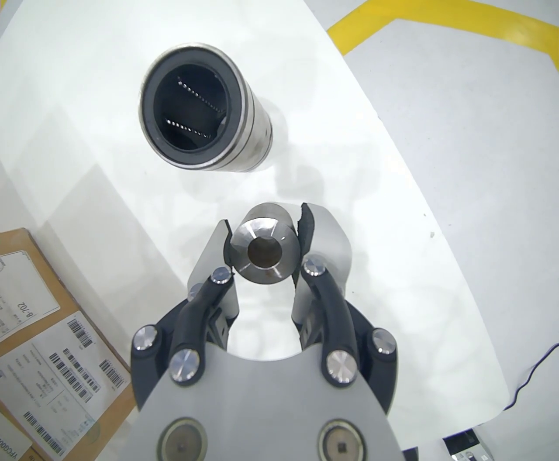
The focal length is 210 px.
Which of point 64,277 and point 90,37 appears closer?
point 90,37

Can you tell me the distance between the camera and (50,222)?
0.21 m

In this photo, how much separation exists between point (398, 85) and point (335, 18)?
11.87 inches

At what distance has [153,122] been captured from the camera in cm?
9.1

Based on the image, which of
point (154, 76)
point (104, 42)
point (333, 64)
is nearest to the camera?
point (154, 76)

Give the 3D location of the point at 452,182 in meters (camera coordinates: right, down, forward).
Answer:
(0.597, -0.124, 0.638)

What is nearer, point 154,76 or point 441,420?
point 154,76

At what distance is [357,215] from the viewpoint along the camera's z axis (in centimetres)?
14.9

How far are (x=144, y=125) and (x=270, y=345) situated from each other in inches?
7.62

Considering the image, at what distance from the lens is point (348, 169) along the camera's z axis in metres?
0.14

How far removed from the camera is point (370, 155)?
0.452 feet

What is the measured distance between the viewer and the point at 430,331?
0.513ft

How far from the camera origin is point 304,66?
133 mm

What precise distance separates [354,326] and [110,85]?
237mm

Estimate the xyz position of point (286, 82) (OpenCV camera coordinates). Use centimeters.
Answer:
(1.1, -9.4, 13.7)

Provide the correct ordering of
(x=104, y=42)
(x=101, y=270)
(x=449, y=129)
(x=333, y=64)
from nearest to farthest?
(x=333, y=64) < (x=104, y=42) < (x=101, y=270) < (x=449, y=129)

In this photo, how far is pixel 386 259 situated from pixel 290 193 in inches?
3.46

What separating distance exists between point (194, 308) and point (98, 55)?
0.22 m

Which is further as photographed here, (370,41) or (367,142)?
(370,41)

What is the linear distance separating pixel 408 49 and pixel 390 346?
88.3 centimetres

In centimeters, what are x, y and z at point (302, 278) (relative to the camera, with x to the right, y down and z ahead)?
(1.3, 2.4, 8.6)

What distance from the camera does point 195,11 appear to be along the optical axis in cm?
13.7

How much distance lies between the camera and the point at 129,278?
0.20 m
